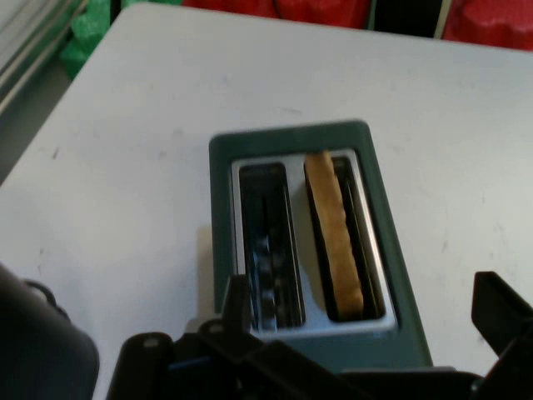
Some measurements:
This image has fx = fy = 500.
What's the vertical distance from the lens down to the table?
It's 18.4 inches up.

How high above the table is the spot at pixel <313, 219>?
Its height is 6.5 inches.

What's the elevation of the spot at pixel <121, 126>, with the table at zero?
It's 0.0 inches up.

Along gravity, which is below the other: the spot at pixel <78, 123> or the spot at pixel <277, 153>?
It's the spot at pixel <78, 123>.

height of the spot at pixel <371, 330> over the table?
Its height is 6.7 inches.

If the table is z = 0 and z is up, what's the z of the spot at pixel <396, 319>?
Its height is 6.6 inches.

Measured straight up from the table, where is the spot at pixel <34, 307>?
It's 5.1 inches up.

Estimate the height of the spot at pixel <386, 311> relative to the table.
Its height is 6.6 inches.

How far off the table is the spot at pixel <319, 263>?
It's 6.6 inches up.

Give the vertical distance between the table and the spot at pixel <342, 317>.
Its height is 6.5 inches.

